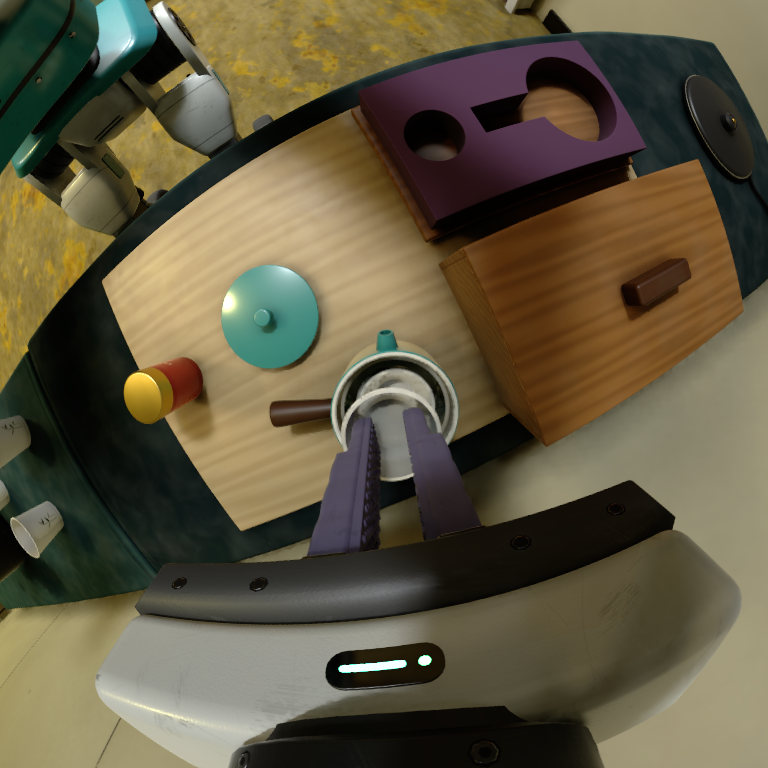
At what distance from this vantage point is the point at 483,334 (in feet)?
0.823

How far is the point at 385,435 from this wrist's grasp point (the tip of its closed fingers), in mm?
15

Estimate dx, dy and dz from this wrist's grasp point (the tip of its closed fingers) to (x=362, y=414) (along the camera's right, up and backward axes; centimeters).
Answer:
(-1.7, 1.0, -0.4)

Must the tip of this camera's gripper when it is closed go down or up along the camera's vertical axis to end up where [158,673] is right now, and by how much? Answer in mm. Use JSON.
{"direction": "down", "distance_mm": 26}

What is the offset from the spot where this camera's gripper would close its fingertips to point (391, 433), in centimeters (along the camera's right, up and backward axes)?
(0.0, -0.3, -1.3)

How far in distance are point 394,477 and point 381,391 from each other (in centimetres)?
5.4

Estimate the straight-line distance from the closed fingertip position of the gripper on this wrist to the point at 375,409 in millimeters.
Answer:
18

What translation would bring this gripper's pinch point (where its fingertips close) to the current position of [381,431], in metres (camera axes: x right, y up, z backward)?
(-0.006, -0.002, -0.013)

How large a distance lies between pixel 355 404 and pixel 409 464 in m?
0.051

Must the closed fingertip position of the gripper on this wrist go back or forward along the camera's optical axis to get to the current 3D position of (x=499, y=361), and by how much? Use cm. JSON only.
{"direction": "forward", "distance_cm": 3.6}

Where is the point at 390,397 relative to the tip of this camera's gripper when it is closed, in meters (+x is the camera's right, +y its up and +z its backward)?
(0.000, 0.020, -0.002)

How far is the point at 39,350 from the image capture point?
303 mm

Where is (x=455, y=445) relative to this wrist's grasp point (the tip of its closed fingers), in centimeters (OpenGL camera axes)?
(6.4, -3.1, -12.1)

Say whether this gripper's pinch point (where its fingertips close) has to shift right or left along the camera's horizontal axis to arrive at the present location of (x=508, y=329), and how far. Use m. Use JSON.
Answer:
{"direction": "right", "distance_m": 0.070}

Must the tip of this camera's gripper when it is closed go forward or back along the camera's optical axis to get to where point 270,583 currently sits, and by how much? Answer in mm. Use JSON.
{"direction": "back", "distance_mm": 140}

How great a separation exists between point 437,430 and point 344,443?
5.4 cm

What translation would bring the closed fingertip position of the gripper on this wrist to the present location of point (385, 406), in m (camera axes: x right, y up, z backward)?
(-0.003, 0.014, -0.009)

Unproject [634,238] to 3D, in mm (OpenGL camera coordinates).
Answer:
(173, 100, -182)

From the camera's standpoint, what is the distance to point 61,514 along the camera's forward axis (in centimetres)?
36.4

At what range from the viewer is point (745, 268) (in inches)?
10.78
